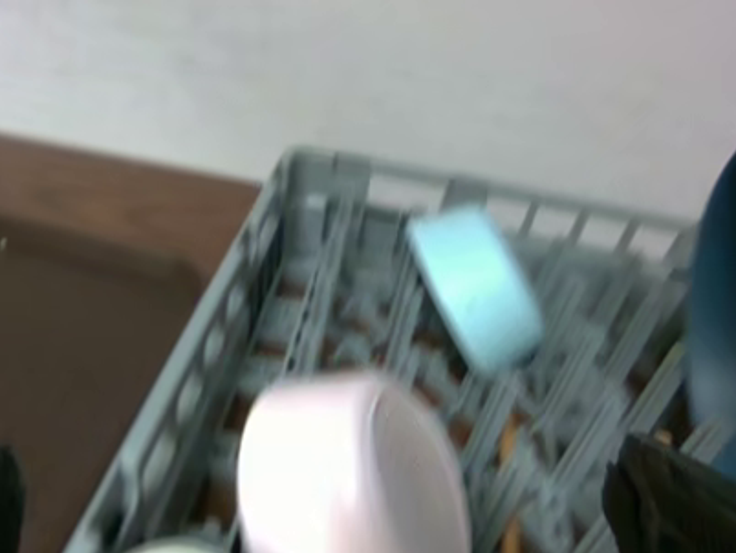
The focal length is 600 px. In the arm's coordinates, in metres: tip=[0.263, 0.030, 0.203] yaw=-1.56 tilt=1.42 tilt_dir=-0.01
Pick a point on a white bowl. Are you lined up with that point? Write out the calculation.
White bowl: pixel (350, 484)
Spot straight below the gripper: below the picture
Offset right in the picture ≈ 0.025 m
Offset up in the picture ≈ 0.078 m
Picture right, in the arm's axes = (cos(yaw), sin(yaw)) = (cos(-1.56), sin(-1.56)) = (0.011, -1.000)
Picture up, in the arm's axes = (-sin(yaw), cos(yaw)) = (1.000, 0.011)
Move = offset right × picture right + offset up × picture up = 0.025 × (0.011, -1.000) + 0.078 × (1.000, 0.011) = (0.078, -0.024) m
New position = tip + move = (0.263, 0.030) + (0.078, -0.024) = (0.341, 0.006) m
Distance to move = √(0.078² + (-0.024)²) = 0.082 m
Lined up (within 0.02 m)? 0.082 ≥ 0.02, so no
